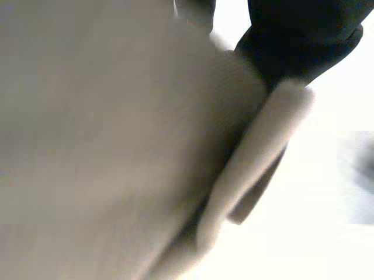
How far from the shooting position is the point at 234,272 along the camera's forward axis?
70.5 cm

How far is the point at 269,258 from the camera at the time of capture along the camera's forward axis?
0.771 meters

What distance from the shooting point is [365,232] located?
695mm

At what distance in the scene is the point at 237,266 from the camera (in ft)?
2.347

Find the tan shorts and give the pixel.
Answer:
[117, 134]
